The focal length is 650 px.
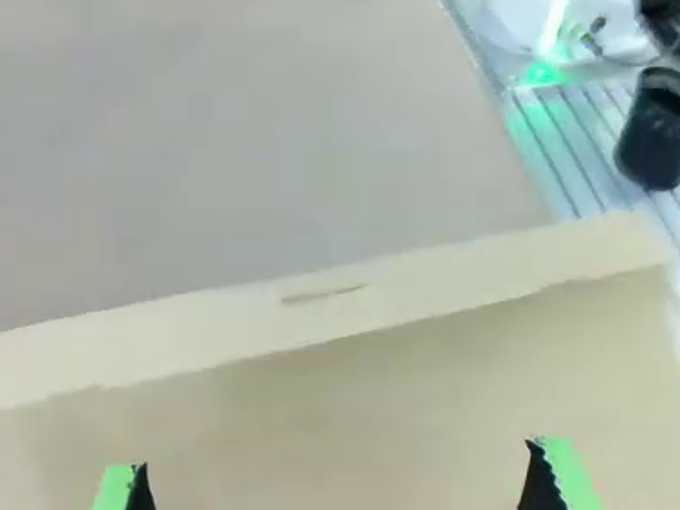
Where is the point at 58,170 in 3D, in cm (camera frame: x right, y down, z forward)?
(-20.8, -6.6, 45.3)

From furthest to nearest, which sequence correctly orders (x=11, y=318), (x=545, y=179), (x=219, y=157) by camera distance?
(x=545, y=179) > (x=219, y=157) > (x=11, y=318)

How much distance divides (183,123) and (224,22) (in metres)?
0.139

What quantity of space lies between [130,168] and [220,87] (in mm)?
103

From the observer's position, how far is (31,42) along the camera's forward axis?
567mm

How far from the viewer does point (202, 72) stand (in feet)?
1.688

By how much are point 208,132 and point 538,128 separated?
0.367 m

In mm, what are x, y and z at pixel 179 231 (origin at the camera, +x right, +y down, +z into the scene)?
(-103, -16, 414)

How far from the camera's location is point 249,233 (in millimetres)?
412

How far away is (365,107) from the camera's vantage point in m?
0.482

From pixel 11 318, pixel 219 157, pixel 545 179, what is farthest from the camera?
pixel 545 179

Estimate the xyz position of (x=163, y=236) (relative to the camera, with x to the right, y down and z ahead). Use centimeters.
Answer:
(-11.4, -1.2, 41.2)

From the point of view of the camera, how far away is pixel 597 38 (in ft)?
2.328

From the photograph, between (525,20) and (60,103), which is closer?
(60,103)

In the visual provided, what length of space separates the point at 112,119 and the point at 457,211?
27.2 cm

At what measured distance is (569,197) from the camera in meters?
0.615

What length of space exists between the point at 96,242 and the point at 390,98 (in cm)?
23.9

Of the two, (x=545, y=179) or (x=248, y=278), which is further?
(x=545, y=179)

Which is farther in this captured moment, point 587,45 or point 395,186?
point 587,45

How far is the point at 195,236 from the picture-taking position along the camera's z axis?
41.1 cm

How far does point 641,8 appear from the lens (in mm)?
763

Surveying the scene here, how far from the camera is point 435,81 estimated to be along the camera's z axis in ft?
1.636

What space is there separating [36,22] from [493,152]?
1.530ft
